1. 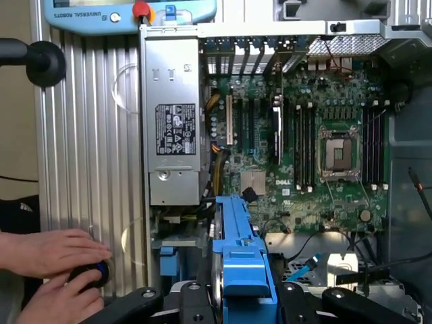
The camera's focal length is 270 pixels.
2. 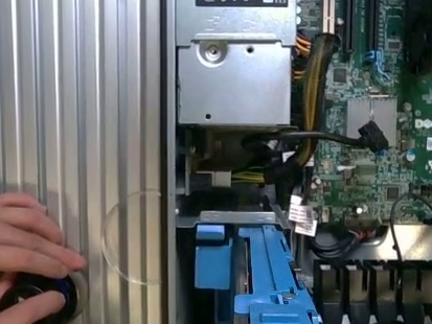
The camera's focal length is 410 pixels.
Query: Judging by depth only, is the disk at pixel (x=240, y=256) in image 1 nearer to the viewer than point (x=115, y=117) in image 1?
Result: Yes
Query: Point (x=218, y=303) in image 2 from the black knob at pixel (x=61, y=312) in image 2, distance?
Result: ~7.4 in
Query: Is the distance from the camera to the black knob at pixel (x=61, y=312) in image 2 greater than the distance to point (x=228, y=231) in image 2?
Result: Yes
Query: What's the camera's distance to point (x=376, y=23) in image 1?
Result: ~12.6 in
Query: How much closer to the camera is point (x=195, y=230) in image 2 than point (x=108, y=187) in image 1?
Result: 10.6 in
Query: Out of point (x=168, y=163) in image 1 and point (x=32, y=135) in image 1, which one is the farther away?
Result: Point (x=32, y=135) in image 1
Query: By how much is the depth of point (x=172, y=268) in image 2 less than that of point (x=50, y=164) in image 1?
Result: 11.1 in
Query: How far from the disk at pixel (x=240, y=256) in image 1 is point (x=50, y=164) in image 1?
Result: ~20.6 in
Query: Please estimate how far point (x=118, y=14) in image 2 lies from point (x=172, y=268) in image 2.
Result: ~10.9 in
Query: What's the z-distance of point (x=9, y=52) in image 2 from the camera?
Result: ~16.4 in
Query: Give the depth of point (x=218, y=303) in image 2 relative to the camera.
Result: ~10.7 in
